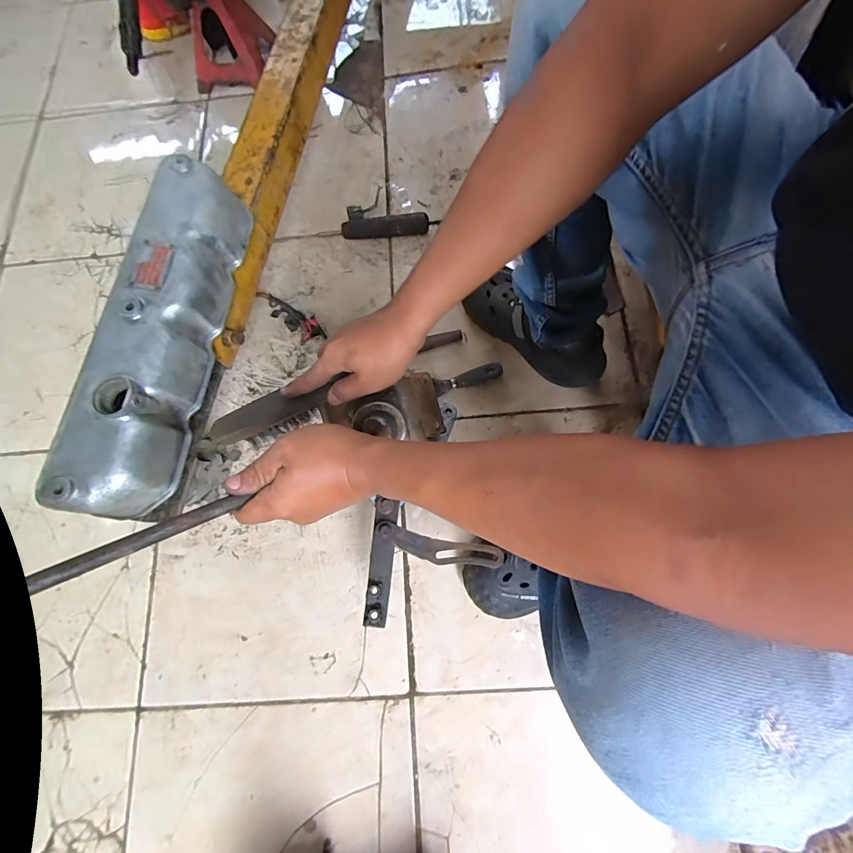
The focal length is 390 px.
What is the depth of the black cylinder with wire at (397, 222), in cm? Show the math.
Endpoints: (341, 227), (440, 221)
True size ~ 19.9 cm
Apparent size = sqrt((440 - 341)**2 + (227 - 221)**2) = 99 px
Distance from the camera = focal length * true size / apparent size = 390 * 19.9 / 99 = 78.4 cm
